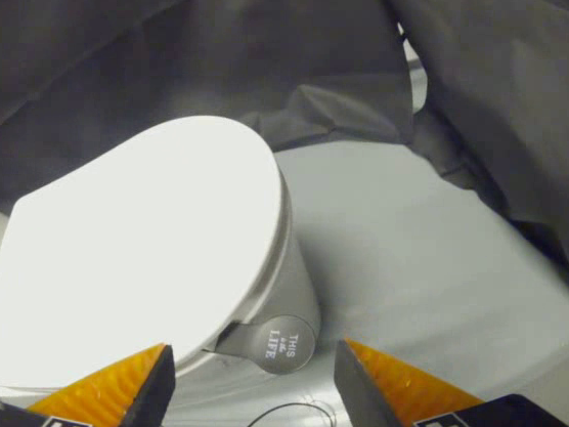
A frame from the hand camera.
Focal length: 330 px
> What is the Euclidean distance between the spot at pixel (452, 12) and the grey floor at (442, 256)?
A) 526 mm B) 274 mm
A) 526 mm
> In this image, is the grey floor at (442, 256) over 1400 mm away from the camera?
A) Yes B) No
B) No
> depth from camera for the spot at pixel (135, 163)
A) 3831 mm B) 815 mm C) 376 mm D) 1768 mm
C) 376 mm
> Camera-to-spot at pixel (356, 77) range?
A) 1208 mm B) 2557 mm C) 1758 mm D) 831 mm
D) 831 mm
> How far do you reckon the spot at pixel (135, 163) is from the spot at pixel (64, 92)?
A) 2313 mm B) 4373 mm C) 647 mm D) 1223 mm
C) 647 mm
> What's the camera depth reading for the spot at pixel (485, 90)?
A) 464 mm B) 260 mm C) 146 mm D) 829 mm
A) 464 mm
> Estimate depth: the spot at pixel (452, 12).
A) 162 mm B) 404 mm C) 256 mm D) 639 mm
B) 404 mm
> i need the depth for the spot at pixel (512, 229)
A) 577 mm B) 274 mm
A) 577 mm
